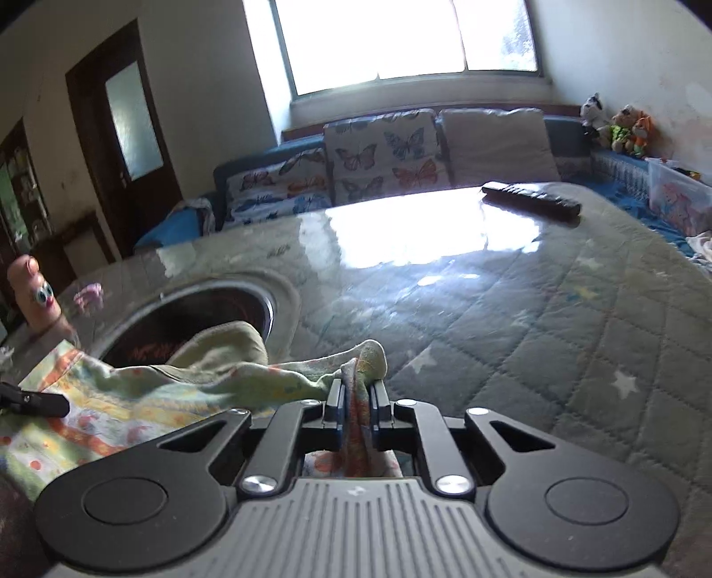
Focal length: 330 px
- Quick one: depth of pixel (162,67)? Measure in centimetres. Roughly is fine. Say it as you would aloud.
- one hundred forty-six centimetres
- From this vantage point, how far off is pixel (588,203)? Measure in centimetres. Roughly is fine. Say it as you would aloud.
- forty centimetres
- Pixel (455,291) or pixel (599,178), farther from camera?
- pixel (599,178)
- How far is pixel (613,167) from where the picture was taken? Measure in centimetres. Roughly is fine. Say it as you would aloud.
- one hundred twenty-four centimetres
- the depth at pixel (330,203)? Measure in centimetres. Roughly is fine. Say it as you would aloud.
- one hundred sixty-four centimetres
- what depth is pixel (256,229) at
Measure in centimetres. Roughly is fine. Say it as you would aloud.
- fifty-six centimetres
